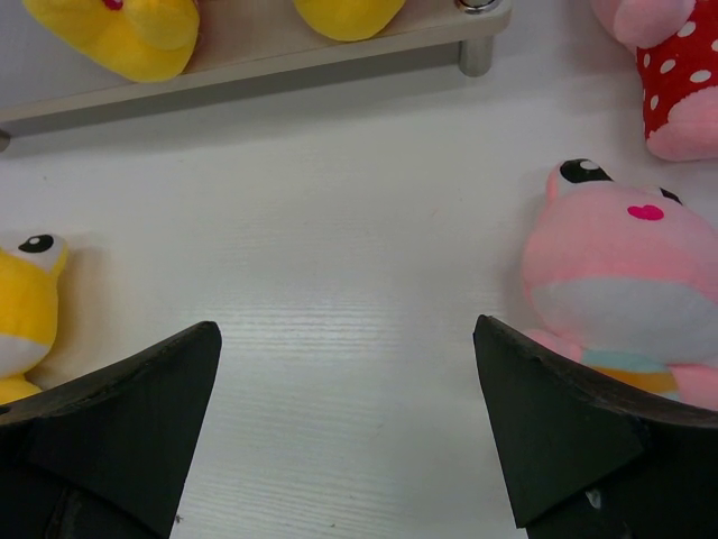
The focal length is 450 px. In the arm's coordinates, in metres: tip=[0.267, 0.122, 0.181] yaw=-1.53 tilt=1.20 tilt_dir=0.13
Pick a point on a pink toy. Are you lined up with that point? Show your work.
Pink toy: at (619, 270)
Where the gripper would land if lowered straight down: (410, 371)
Gap right in the image: about 0.108 m
Gap up in the image: about 0.033 m
Image right, in the arm's axes = (cos(yaw), sin(yaw)) = (cos(-1.53), sin(-1.53)) = (0.041, -0.999)
Image up, in the arm's axes = (-sin(yaw), cos(yaw)) = (0.999, 0.041)
Move = gap right * image right + gap up * image up = 0.108 * (0.041, -0.999) + 0.033 * (0.999, 0.041) = (0.037, -0.107) m
Goal = tip + move = (0.267, 0.122) + (0.037, -0.107) = (0.304, 0.015) m
Length of the move = sqrt(0.037^2 + (-0.107)^2) = 0.113 m
Lined up (within 0.02 m)? 0.113 >= 0.02, so no
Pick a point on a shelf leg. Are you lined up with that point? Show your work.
Shelf leg: at (475, 51)
Where the gripper would land if lowered straight down: (410, 371)
Gap right in the image: about 0.061 m
Gap up in the image: about 0.217 m
Image right, in the arm's axes = (cos(yaw), sin(yaw)) = (cos(-1.53), sin(-1.53)) = (0.041, -0.999)
Image up, in the arm's axes = (-sin(yaw), cos(yaw)) = (0.999, 0.041)
Move = gap right * image right + gap up * image up = 0.061 * (0.041, -0.999) + 0.217 * (0.999, 0.041) = (0.219, -0.052) m
Goal = tip + move = (0.267, 0.122) + (0.219, -0.052) = (0.486, 0.070) m
Length of the move = sqrt(0.219^2 + (-0.052)^2) = 0.225 m
Lined up (within 0.02 m)? 0.225 >= 0.02, so no
